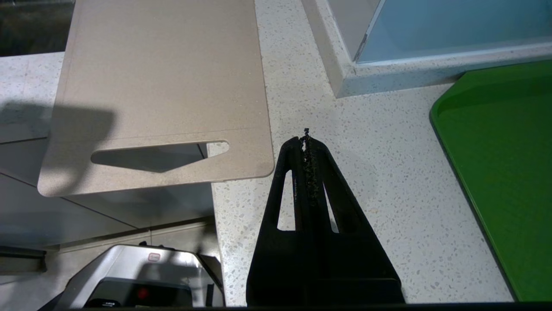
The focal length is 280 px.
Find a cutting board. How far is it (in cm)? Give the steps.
Pixel: (161, 87)
Endpoints: (56, 99), (263, 79)
Size in pixels = sqrt((263 - 56)^2 + (99 - 79)^2) = 208 px
True size ≈ 23.9 cm
Distance = focal length * true size / size in pixels = 280 * 23.9 / 208 = 32.2 cm
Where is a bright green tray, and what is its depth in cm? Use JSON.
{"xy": [491, 113], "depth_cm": 35.5}
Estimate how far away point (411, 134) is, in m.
0.340
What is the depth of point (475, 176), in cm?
31.8
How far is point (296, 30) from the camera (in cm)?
40.1
